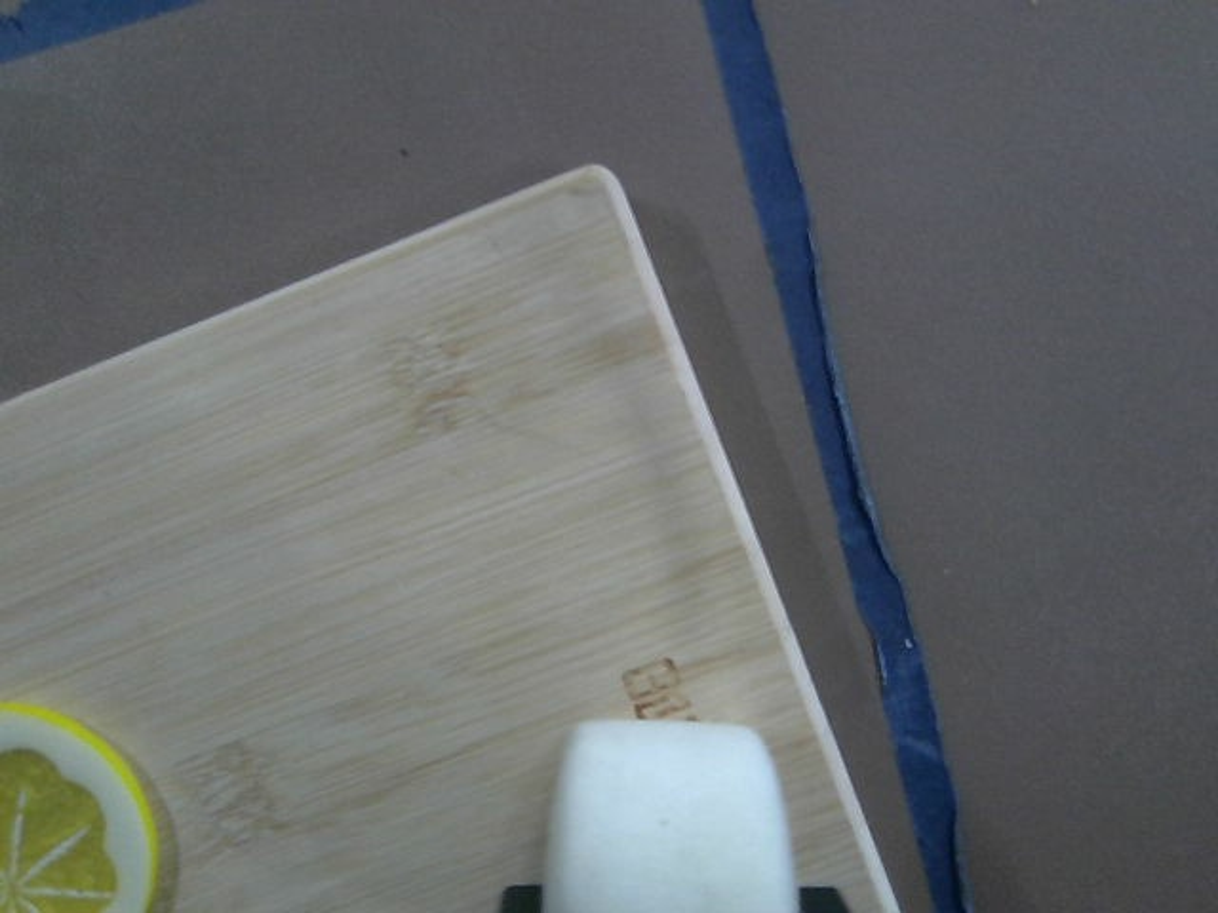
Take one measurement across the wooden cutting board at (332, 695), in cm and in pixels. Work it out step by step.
Actual size ≈ 13.1 cm
Edges: (87, 789), (754, 534)
Size in pixels = √((754 - 87)² + (789 - 534)²) = 714 px
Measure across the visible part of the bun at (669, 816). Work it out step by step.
Actual size ≈ 3.6 cm
Edges: (552, 816), (786, 816)
Size in pixels = 786 - 552 = 234 px
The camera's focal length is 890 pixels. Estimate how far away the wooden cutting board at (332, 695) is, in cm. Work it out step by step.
Depth = focal length · actual size / size in pixels = 890 · 13.1 / 714 = 16.3 cm
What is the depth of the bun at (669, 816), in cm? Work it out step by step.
Depth = focal length · actual size / size in pixels = 890 · 3.6 / 234 = 13.7 cm
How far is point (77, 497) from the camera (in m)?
0.161
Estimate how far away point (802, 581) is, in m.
0.169
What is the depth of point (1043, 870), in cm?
17.2
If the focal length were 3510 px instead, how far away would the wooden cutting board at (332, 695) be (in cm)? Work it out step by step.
Depth = focal length · actual size / size in pixels = 3510 · 13.1 / 714 = 64.4 cm
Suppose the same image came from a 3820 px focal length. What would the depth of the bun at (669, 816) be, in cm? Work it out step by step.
Depth = focal length · actual size / size in pixels = 3820 · 3.6 / 234 = 58.8 cm
